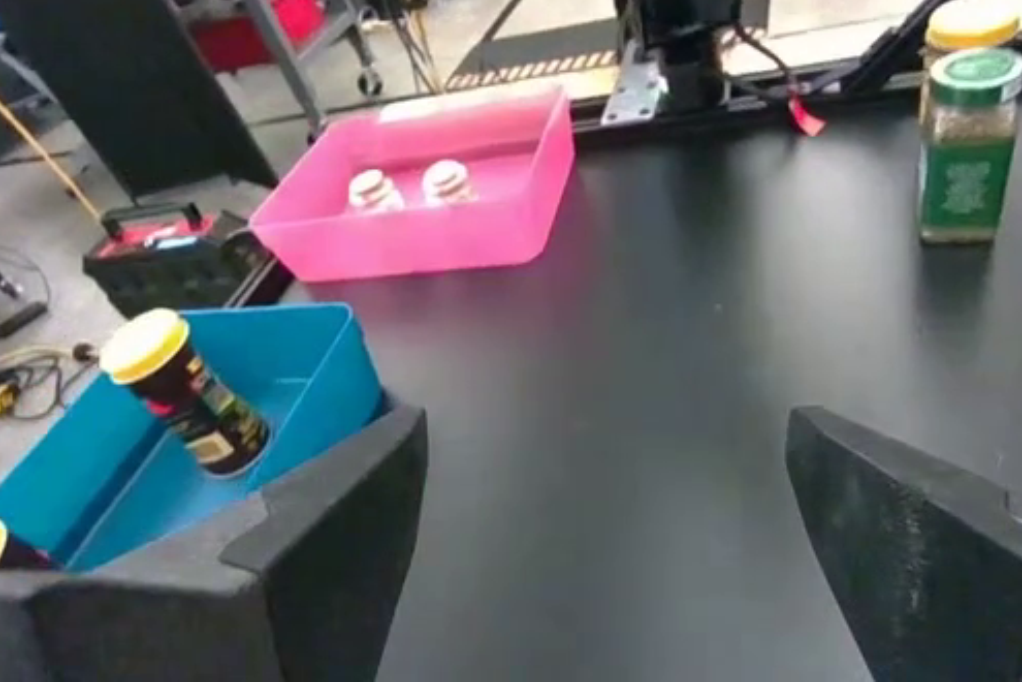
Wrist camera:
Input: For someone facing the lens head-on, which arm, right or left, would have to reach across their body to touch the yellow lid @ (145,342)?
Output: left
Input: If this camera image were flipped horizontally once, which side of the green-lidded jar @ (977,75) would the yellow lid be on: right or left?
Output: right
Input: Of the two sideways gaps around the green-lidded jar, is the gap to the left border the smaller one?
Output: no
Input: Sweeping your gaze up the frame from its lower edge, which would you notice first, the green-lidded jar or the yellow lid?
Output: the yellow lid
